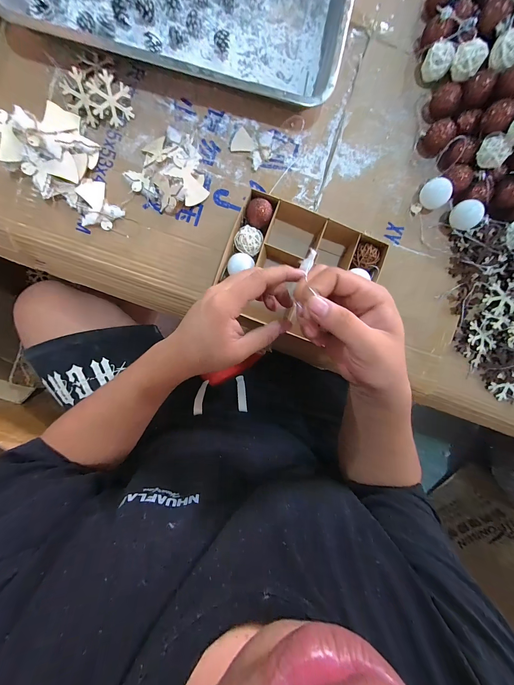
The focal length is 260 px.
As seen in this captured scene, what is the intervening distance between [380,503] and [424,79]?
596 millimetres

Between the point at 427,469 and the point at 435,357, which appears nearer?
the point at 435,357

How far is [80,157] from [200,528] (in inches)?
18.62

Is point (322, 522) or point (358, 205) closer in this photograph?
point (322, 522)

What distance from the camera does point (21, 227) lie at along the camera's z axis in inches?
14.57

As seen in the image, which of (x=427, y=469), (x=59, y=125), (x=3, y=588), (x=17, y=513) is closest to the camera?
(x=3, y=588)

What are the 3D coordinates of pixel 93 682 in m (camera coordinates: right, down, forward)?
(-0.086, 0.179, 0.136)

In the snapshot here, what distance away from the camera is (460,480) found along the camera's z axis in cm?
109.3

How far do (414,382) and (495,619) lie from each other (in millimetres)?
270

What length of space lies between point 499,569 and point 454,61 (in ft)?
3.983

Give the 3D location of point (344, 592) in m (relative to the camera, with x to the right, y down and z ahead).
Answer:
(0.068, 0.196, 0.202)

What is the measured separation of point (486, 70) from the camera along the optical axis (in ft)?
1.117

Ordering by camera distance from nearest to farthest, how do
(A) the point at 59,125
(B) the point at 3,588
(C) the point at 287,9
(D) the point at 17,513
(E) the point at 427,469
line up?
(B) the point at 3,588 → (D) the point at 17,513 → (A) the point at 59,125 → (C) the point at 287,9 → (E) the point at 427,469

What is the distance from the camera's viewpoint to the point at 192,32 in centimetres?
36.3

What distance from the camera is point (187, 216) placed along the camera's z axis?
15.03 inches

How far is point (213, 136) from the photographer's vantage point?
1.234ft

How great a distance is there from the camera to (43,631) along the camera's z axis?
14.8 cm

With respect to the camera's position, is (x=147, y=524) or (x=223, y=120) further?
(x=223, y=120)

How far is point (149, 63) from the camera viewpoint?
1.200 ft

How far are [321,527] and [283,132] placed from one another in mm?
509

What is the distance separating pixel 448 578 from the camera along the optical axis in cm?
22.3

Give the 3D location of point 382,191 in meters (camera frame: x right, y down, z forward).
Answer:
(0.189, -0.226, 0.388)

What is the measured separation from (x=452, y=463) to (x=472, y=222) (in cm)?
118.7
